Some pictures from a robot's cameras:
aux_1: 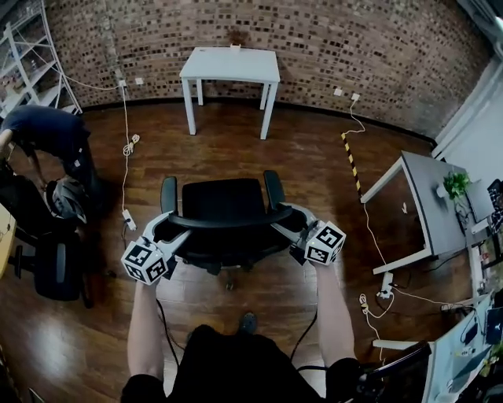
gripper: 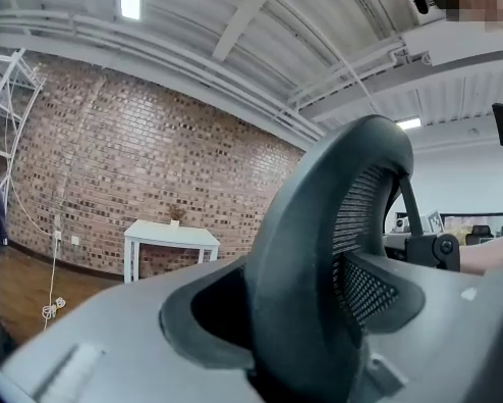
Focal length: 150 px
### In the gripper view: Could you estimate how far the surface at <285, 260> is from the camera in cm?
6.3 centimetres

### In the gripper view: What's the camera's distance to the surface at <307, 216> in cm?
6.3 centimetres

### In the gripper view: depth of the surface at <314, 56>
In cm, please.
172.7 centimetres

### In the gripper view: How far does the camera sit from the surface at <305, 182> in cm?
5.8 centimetres

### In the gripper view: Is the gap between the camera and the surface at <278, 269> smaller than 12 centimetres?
Yes

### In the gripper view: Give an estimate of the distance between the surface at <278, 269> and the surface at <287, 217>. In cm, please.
2.3 centimetres

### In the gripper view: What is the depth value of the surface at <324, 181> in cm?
6.0 centimetres

